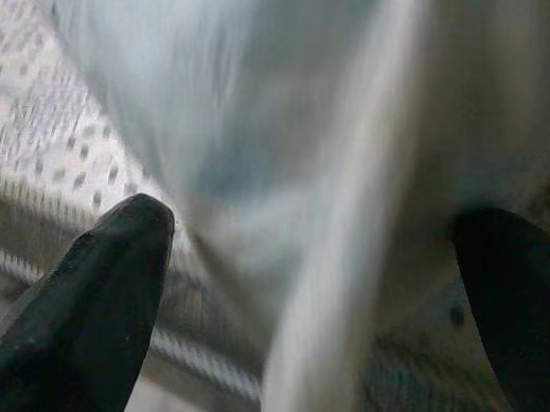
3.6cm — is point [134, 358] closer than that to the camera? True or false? false
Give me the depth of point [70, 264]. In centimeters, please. approximately 6.8cm
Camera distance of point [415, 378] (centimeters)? approximately 15.8cm
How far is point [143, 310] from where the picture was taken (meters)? approximately 0.082m
